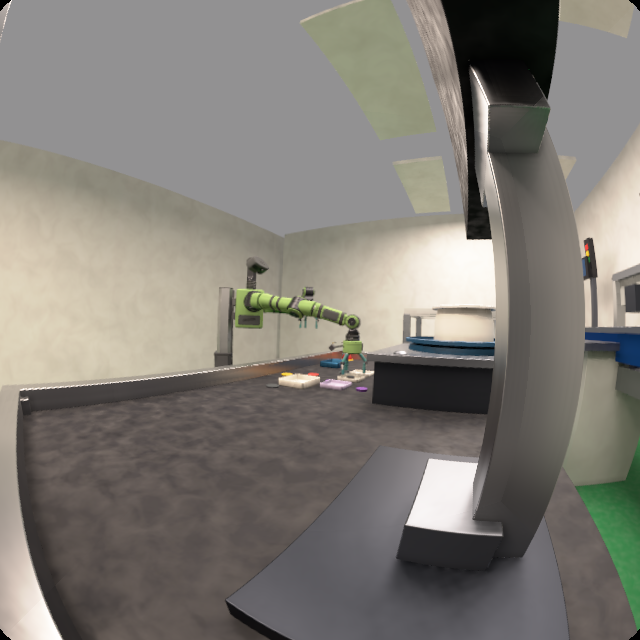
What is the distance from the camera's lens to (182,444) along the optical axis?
44.6 centimetres

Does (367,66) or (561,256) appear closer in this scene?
(561,256)

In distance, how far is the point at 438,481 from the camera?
237 millimetres

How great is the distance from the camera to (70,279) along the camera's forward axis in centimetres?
259.3

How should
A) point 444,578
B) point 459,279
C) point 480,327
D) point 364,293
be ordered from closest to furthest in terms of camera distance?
point 444,578 → point 480,327 → point 459,279 → point 364,293

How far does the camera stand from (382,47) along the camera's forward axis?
1316 millimetres

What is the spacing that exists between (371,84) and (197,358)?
16.518 feet

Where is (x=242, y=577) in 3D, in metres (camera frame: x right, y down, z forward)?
(-0.075, 0.250, 0.167)

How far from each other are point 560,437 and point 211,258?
555.1cm

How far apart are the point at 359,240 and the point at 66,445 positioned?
597.6 cm

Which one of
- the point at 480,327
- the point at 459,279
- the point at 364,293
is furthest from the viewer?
the point at 364,293

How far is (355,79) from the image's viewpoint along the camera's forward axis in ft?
5.70

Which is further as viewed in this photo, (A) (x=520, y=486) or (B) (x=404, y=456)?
(B) (x=404, y=456)

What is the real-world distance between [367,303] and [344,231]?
1.78m

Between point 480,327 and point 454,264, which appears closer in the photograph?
point 480,327

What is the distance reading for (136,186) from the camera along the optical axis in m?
3.35

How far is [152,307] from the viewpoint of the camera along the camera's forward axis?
12.763 feet

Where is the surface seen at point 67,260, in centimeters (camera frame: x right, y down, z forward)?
(-355.6, -83.8, 252.0)

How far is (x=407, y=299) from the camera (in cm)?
522.5

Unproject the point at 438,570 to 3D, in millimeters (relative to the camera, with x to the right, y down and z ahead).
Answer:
(106, 225, 148)

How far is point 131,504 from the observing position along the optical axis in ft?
0.77

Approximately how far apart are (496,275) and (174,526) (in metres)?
0.45

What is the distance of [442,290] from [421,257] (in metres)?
0.80
